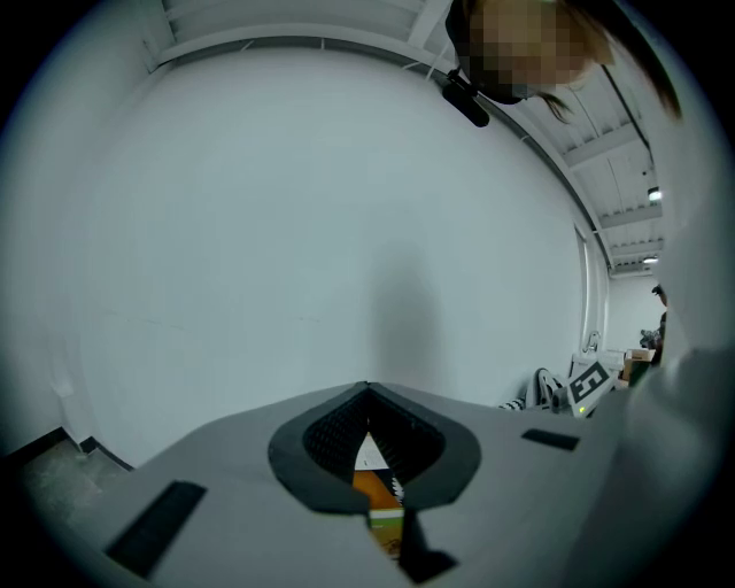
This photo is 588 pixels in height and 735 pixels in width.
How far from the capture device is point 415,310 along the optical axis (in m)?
0.542

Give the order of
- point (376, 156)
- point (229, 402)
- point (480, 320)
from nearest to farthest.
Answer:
point (229, 402), point (376, 156), point (480, 320)

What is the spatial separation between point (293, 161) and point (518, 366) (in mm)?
1320

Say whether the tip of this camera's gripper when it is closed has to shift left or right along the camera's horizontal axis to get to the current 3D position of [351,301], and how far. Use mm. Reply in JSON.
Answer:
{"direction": "left", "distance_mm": 52}

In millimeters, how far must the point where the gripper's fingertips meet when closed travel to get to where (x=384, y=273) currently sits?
429

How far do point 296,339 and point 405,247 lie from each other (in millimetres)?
432

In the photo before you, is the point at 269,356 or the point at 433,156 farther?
the point at 433,156

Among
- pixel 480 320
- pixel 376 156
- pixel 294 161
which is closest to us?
pixel 294 161

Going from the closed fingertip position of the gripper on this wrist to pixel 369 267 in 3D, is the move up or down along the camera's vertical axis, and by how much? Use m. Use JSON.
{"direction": "up", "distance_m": 0.138}

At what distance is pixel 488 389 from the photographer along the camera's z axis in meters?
0.628

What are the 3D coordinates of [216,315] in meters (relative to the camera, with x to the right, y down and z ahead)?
(-0.421, 0.055, 0.394)

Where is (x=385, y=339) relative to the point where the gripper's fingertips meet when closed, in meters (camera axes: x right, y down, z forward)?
(0.046, 0.080, 0.403)

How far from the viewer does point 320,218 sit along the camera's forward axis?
1.569ft

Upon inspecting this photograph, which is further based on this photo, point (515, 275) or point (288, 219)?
point (515, 275)

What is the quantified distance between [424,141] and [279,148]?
59.5cm

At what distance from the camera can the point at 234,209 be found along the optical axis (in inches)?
16.22

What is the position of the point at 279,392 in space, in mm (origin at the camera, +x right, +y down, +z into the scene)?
(-251, 278, 429)

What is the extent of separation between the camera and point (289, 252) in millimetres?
454

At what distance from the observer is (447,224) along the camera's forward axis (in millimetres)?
592

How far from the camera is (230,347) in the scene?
401 mm

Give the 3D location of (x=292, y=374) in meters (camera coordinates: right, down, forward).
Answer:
(-0.211, 0.224, 0.442)

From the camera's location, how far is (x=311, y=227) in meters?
0.471

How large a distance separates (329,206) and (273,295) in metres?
0.309

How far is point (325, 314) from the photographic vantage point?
47.3 centimetres

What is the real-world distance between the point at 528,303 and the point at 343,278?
0.946 m

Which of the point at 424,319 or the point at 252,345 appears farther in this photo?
the point at 424,319

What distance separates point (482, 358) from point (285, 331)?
74.0 cm
